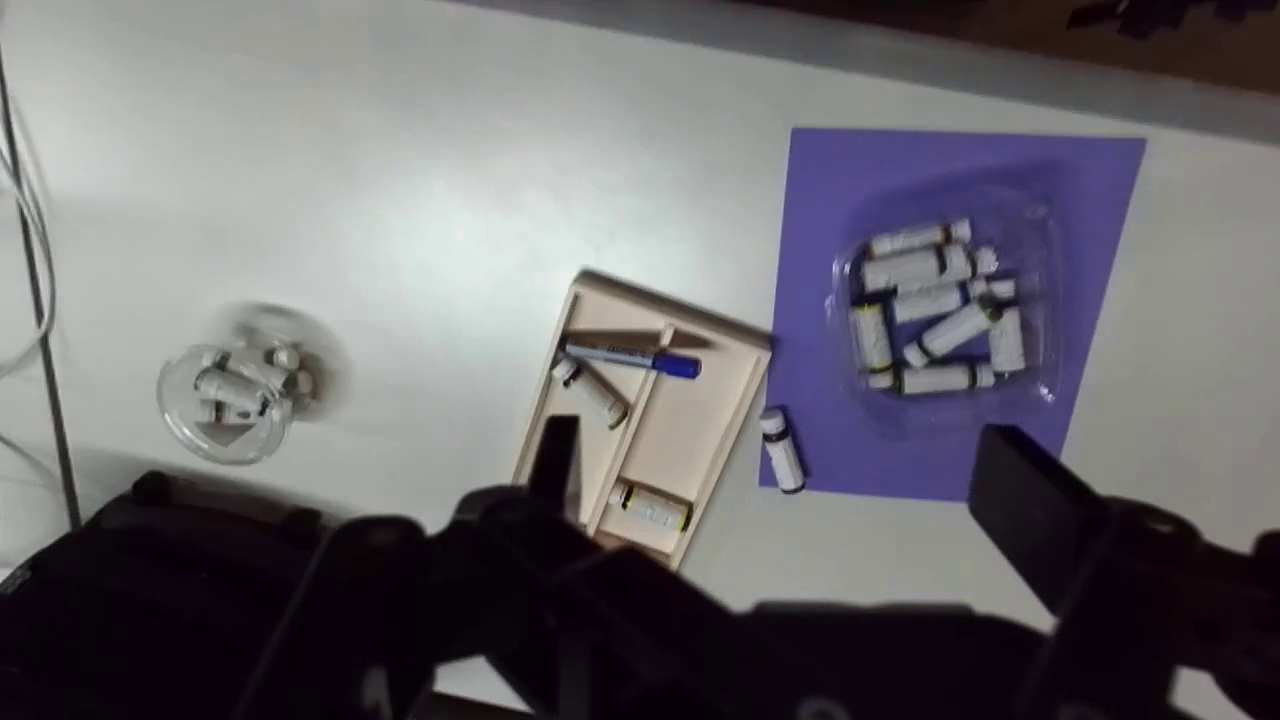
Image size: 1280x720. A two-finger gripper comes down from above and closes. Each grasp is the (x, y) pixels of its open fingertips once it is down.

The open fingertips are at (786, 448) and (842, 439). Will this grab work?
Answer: No

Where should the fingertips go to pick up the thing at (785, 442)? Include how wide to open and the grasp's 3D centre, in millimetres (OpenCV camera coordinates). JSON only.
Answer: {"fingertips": [[758, 449], [803, 437]], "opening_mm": 42, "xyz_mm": [125, 73, 670]}

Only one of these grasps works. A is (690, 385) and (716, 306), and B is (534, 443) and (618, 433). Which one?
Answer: A

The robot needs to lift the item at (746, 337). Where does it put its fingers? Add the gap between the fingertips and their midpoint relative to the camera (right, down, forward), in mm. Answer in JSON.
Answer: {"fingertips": [[579, 419], [666, 407]], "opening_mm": 82, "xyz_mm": [-20, 46, 679]}

